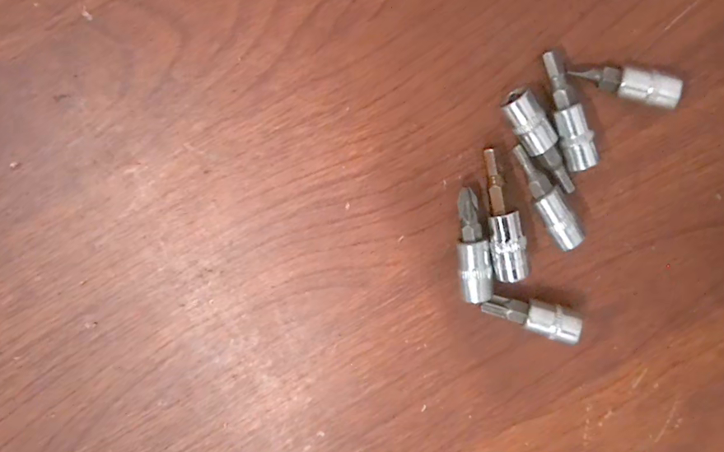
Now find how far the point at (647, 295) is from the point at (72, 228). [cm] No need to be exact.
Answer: 18 cm
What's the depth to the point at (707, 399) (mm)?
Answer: 185 mm
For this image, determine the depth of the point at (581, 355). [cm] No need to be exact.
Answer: 18 cm
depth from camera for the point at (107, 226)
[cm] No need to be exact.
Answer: 18 cm
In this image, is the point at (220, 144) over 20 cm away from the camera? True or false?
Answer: false
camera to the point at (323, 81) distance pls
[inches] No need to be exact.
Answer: 6 in
